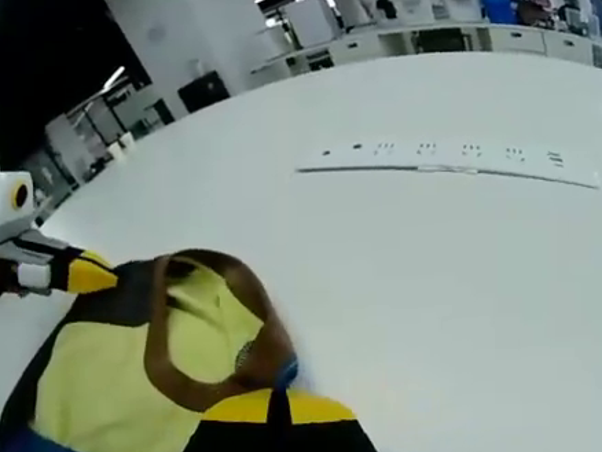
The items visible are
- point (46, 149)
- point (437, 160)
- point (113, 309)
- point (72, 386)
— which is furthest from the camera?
point (46, 149)

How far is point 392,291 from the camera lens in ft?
0.494

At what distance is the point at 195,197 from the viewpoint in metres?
0.358

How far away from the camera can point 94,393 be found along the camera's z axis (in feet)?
0.437

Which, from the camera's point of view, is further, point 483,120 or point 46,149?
point 46,149

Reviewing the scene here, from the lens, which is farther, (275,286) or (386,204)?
(386,204)

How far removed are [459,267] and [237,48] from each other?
2957 mm

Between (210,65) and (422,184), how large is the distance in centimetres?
275.7

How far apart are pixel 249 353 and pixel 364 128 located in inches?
11.44

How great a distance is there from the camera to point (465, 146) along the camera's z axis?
0.766 ft

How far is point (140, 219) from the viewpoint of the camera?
0.393 metres

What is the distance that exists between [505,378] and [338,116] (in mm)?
378

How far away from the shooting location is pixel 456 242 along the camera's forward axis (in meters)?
0.159

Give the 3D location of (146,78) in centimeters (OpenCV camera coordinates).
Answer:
(-172.5, -178.0, 272.9)

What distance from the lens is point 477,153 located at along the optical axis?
21.9cm

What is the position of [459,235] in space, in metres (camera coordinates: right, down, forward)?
(0.099, 0.003, 0.162)

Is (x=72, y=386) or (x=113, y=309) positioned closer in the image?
(x=72, y=386)

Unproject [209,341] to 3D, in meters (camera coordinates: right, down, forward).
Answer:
(-0.053, 0.067, 0.154)

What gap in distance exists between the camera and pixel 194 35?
215.5cm

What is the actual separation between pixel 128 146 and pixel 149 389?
4.998 feet

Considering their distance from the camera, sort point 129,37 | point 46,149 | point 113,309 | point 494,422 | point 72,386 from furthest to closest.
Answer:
point 46,149 > point 129,37 > point 113,309 > point 72,386 > point 494,422

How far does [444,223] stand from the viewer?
0.174 meters

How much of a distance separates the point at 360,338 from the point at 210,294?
3.98 inches
